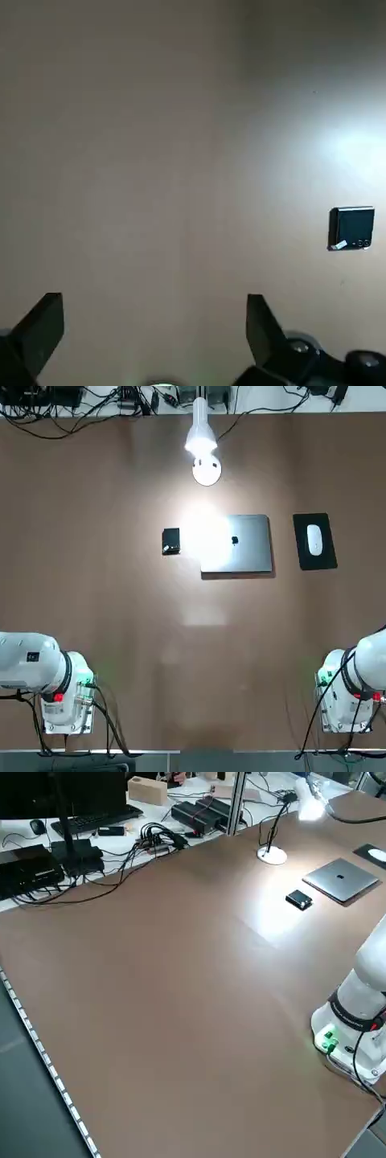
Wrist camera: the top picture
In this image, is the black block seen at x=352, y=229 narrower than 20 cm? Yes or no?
Yes
